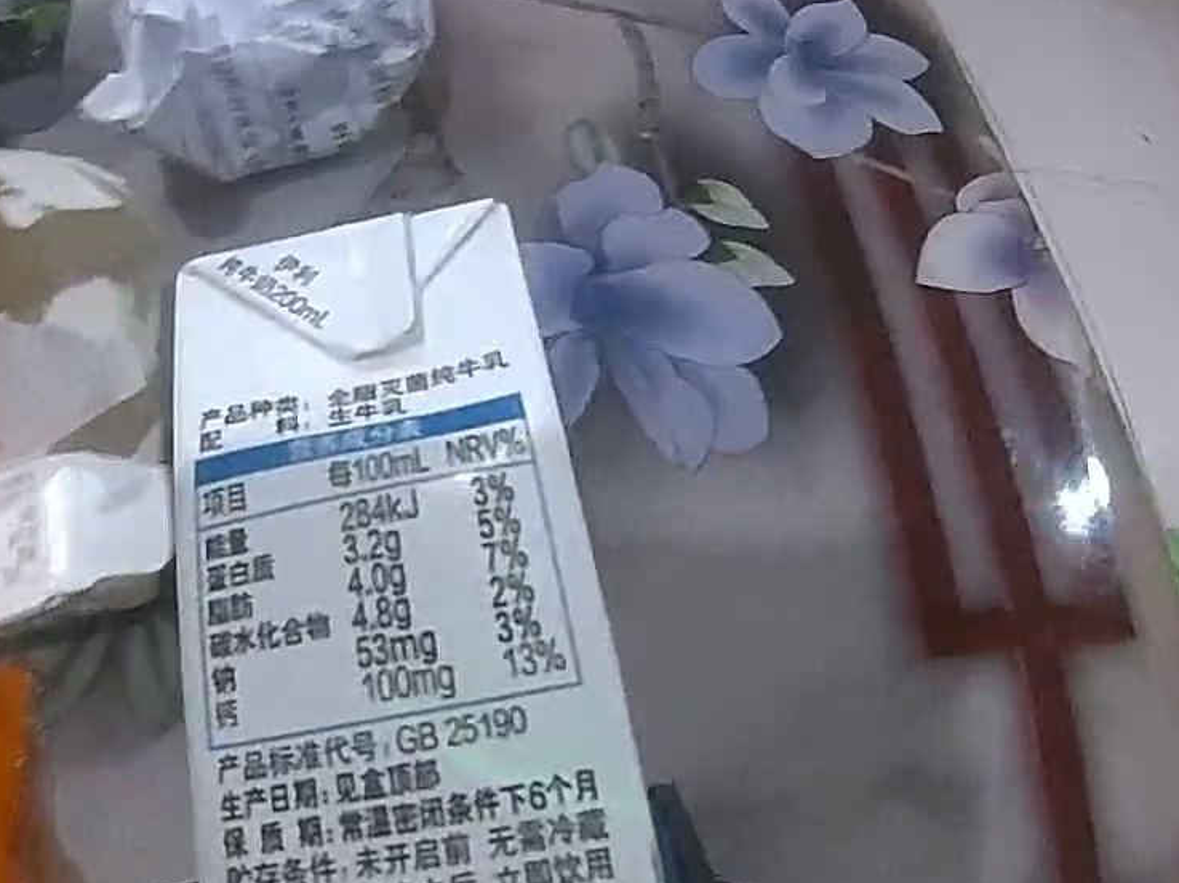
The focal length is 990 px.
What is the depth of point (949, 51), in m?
0.196
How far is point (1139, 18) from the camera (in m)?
1.403
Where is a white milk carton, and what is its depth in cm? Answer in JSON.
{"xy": [405, 680], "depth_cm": 7.9}
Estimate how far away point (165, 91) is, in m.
0.148
